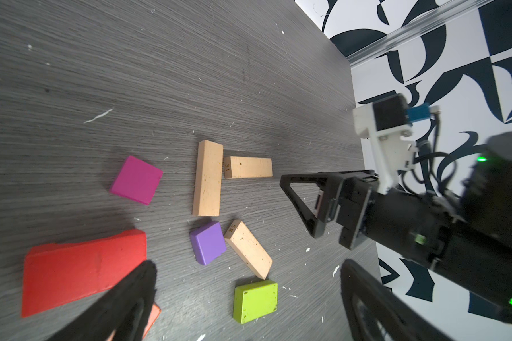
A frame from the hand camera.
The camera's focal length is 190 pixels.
> In a pixel editor, which arrow, right or left, would you hold to drag a marker placed on the magenta cube at (136, 180) over to the green block at (255, 301)?
Right
> If this photo is mirrored horizontally, which side of the magenta cube at (136, 180) will the green block at (255, 301) be on, right or left?
Left
